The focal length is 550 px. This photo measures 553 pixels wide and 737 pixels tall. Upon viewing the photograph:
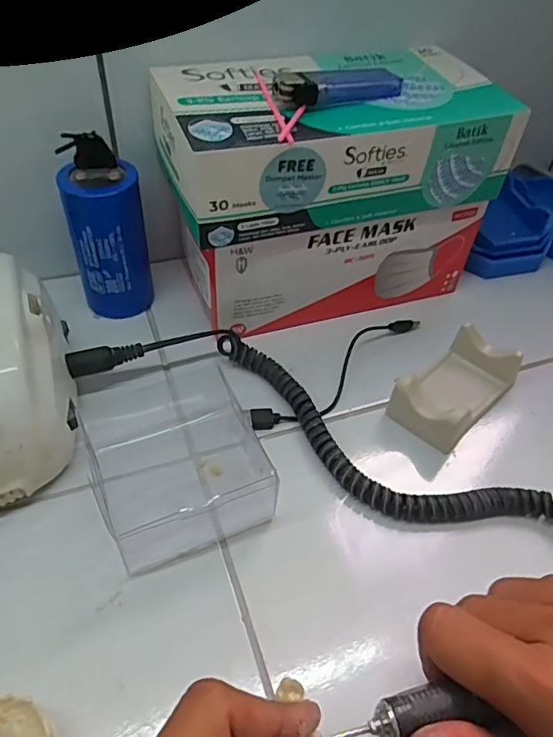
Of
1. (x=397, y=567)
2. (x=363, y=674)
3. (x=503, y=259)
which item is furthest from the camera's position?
(x=503, y=259)

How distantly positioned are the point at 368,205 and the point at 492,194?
98 millimetres

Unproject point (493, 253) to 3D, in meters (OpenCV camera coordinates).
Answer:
(0.179, -0.095, 0.453)

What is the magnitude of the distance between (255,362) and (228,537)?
0.12 meters

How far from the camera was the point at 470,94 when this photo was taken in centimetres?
34.3

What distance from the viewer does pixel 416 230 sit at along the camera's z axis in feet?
1.23

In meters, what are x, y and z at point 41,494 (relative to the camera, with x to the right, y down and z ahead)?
(-0.130, 0.070, 0.304)

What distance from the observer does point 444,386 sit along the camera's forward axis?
0.37 m

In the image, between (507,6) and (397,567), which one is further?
(507,6)

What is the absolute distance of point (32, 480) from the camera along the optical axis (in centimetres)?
29.0

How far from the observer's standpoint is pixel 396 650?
25.9cm

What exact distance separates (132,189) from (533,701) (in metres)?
0.34

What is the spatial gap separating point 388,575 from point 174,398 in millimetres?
168

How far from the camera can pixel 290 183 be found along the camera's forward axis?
307mm

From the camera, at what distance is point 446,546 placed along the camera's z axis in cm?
29.4

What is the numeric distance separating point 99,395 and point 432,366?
22.4 centimetres

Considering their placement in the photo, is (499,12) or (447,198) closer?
(447,198)

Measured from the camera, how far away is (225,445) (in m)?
0.33

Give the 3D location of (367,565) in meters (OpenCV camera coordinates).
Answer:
(0.047, 0.102, 0.286)

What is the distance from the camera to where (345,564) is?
28.5cm

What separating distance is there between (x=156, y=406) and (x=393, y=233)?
0.639ft

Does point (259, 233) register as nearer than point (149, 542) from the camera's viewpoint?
No

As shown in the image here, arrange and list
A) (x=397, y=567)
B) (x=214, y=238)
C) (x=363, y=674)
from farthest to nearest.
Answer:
(x=214, y=238), (x=397, y=567), (x=363, y=674)
